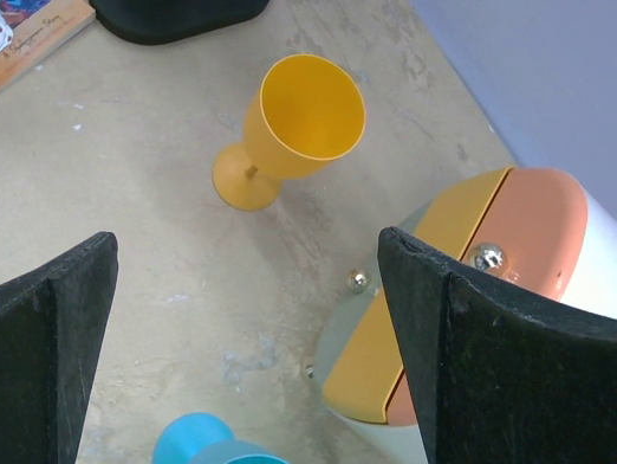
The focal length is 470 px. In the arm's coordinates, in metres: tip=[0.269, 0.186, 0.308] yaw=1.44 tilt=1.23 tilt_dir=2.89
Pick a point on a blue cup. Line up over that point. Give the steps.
Blue cup: at (180, 440)
Going straight down, the gripper lands at: (146, 303)
Offset right in the image: about 0.034 m
Offset up in the image: about -0.114 m
Image right, in the arm's axes = (cos(yaw), sin(yaw)) = (cos(1.44), sin(1.44)) = (0.130, 0.991)
Image up, in the arm's axes = (-sin(yaw), cos(yaw)) = (-0.991, 0.130)
Move = offset right * image right + offset up * image up = 0.034 * (0.130, 0.991) + (-0.114) * (-0.991, 0.130) = (0.117, 0.019) m
Target = tip + move = (0.269, 0.186) + (0.117, 0.019) = (0.386, 0.205) m
Distance to move = sqrt(0.117^2 + 0.019^2) = 0.119 m
Lined up to begin with (within 0.02 m)? 0.119 >= 0.02, so no
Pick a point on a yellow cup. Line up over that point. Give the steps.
Yellow cup: at (305, 117)
Going straight down, the gripper lands at: (146, 303)
Offset right in the image: about 0.113 m
Offset up in the image: about 0.146 m
Image right, in the arm's axes = (cos(yaw), sin(yaw)) = (cos(1.44), sin(1.44)) = (0.130, 0.991)
Image up, in the arm's axes = (-sin(yaw), cos(yaw)) = (-0.991, 0.130)
Move = offset right * image right + offset up * image up = 0.113 * (0.130, 0.991) + 0.146 * (-0.991, 0.130) = (-0.130, 0.131) m
Target = tip + move = (0.269, 0.186) + (-0.130, 0.131) = (0.139, 0.317) m
Distance to move = sqrt((-0.130)^2 + 0.131^2) = 0.185 m
Lined up to begin with (within 0.02 m)? 0.185 >= 0.02, so no
